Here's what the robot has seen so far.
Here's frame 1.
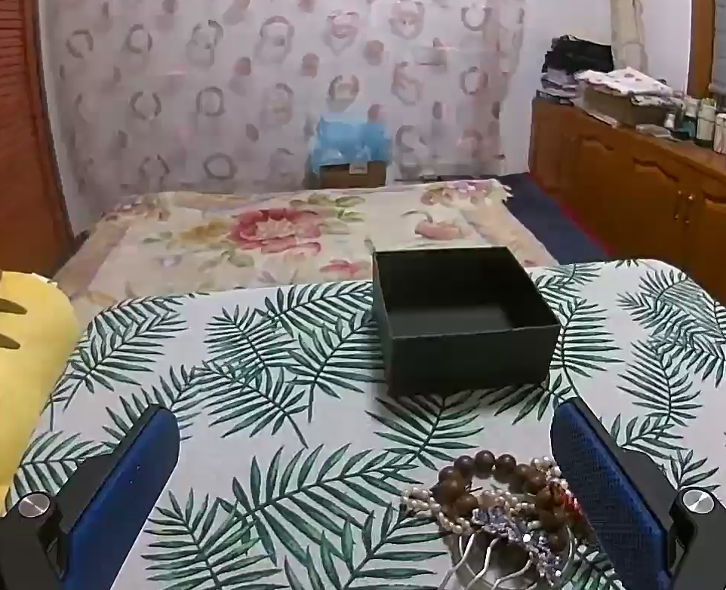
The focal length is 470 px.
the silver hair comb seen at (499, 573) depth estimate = 21.6 cm
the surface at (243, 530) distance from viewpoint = 24.4 cm
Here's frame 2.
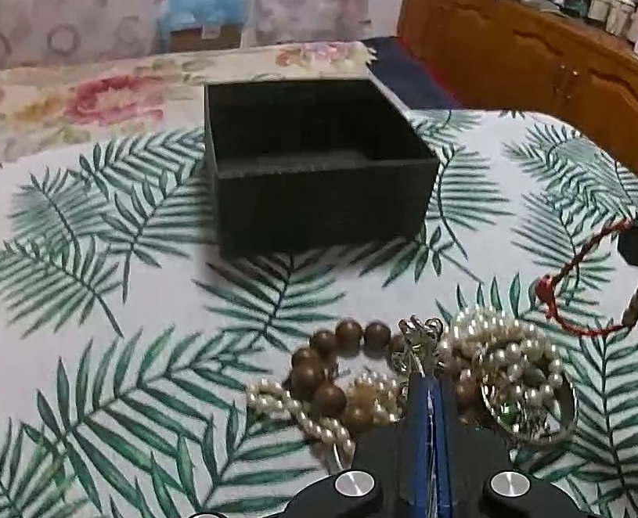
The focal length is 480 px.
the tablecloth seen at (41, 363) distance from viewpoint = 21.2 cm
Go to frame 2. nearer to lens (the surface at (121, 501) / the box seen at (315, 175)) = The surface at (121, 501)
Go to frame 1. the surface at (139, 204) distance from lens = 136.5 cm
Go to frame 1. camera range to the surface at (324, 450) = 30.0 cm
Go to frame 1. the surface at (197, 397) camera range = 33.9 cm
